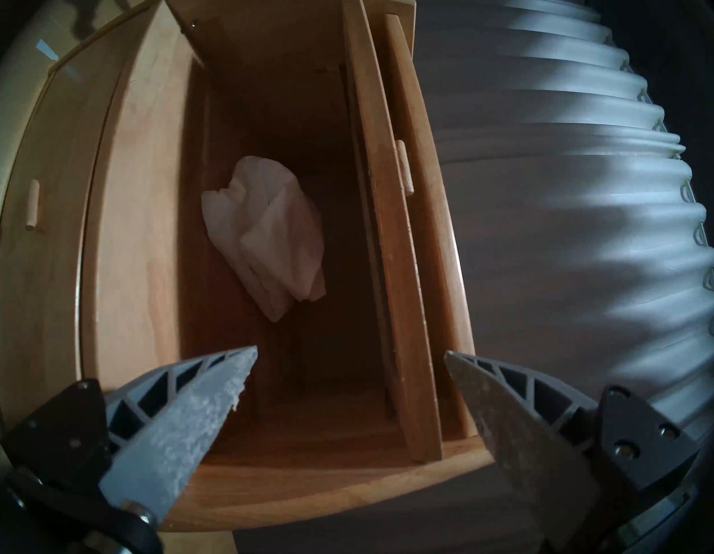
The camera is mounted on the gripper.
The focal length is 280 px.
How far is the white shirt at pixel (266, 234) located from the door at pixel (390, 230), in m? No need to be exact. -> 0.15 metres
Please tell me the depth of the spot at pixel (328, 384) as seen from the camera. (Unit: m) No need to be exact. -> 0.42 metres
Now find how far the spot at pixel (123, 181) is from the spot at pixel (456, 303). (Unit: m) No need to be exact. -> 0.23 metres
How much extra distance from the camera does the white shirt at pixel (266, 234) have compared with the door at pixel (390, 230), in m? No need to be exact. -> 0.10 metres
